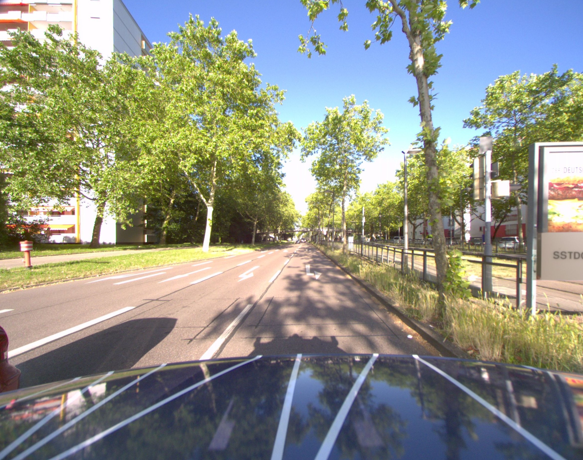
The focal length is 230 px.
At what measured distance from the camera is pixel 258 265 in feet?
48.3

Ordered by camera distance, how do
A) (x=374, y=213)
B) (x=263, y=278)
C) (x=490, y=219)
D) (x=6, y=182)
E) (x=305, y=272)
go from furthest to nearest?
1. (x=374, y=213)
2. (x=6, y=182)
3. (x=305, y=272)
4. (x=263, y=278)
5. (x=490, y=219)

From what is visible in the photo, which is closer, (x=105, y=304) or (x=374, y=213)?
(x=105, y=304)

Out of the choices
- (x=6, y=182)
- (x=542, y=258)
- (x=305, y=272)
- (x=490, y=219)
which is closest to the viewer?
(x=542, y=258)

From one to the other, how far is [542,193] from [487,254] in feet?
9.04

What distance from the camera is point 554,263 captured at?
118 inches

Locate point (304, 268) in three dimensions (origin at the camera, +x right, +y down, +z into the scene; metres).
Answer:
(0.73, 2.19, 12.63)

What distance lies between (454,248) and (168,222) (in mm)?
35133

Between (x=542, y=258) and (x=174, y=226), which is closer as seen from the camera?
(x=542, y=258)

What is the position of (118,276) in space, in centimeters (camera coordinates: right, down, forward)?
(-867, 234, 1152)

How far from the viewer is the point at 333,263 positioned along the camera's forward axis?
46.2 ft

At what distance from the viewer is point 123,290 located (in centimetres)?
822

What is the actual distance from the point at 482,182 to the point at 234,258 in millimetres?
19242

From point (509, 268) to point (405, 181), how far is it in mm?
4920

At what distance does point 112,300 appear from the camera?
6983 mm

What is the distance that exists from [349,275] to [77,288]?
34.5 ft

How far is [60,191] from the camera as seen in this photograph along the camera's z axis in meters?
15.1

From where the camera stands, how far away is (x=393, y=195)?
4049 centimetres

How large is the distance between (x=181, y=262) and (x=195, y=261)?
1158 mm

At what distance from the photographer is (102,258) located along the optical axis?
51.0 feet

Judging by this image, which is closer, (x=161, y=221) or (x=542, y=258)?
(x=542, y=258)

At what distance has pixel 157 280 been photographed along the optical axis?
10108 mm

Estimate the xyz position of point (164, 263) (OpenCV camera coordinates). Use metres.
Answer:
(-8.51, 2.28, 15.30)
